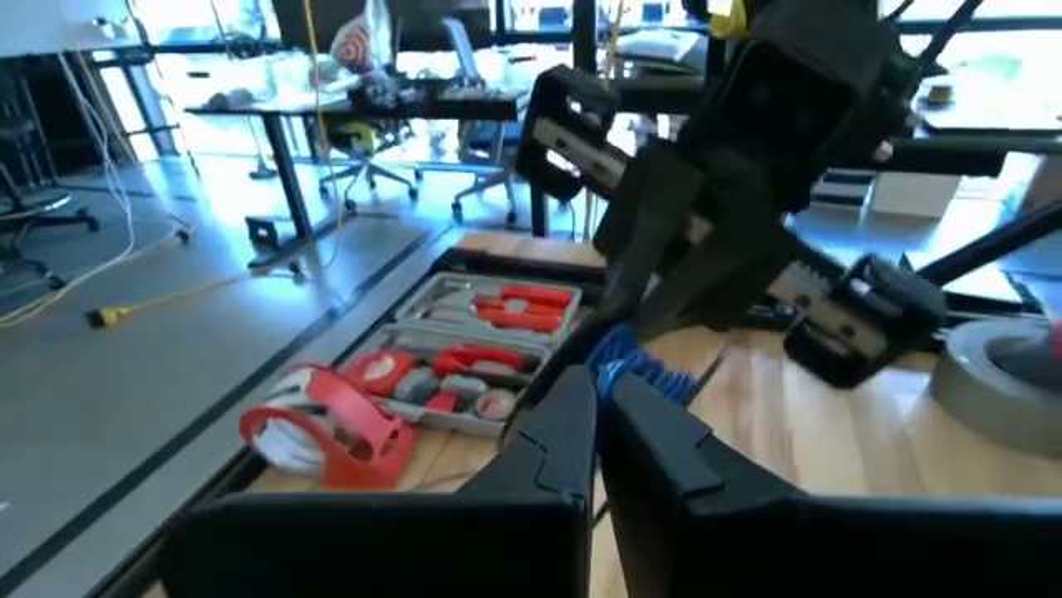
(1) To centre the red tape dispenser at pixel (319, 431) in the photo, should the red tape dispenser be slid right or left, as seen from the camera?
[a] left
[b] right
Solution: [b]
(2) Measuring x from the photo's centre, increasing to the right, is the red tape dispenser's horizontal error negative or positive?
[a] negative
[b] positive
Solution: [a]
